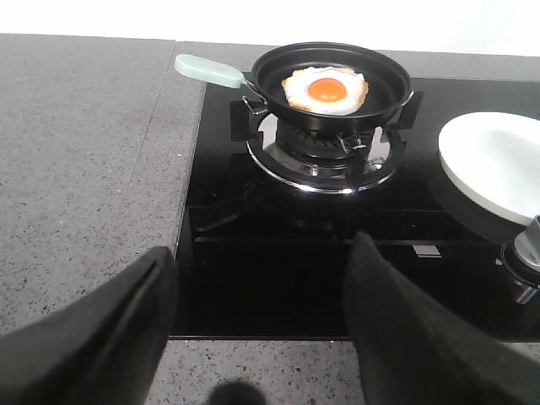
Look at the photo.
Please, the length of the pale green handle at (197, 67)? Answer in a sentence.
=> Based on the photo, the length of the pale green handle at (197, 67) is estimated at 67 millimetres.
